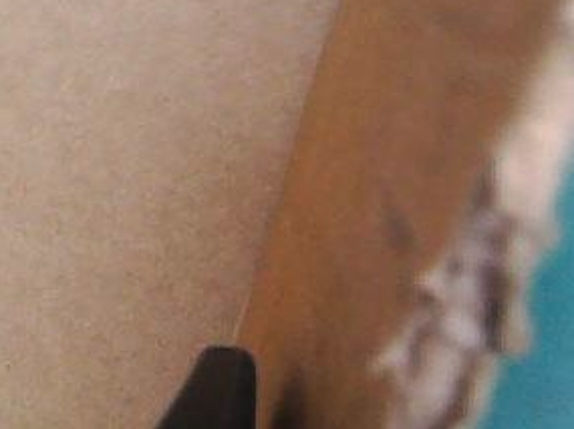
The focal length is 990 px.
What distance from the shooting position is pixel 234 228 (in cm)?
16.6

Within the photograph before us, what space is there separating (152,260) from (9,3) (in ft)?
0.16

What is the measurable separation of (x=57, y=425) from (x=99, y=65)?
0.07 m

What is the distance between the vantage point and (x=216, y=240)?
0.549ft

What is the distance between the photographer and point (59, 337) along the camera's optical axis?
0.581 ft

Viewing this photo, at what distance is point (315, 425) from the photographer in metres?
0.10

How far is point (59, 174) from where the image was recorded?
0.559 feet

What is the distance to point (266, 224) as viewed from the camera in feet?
0.54

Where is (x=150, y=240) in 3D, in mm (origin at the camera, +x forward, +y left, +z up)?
(170, 23, -4)

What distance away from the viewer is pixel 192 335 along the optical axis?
173 mm

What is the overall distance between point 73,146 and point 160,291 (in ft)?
0.10

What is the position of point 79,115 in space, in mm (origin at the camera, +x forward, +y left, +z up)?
(167, 35, 17)

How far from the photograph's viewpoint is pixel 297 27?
15.7 centimetres

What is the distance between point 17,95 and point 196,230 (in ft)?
0.12

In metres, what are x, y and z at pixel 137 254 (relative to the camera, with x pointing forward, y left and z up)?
(0.171, 0.026, -0.007)

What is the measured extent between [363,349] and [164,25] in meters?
0.09

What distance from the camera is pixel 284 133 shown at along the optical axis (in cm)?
16.1
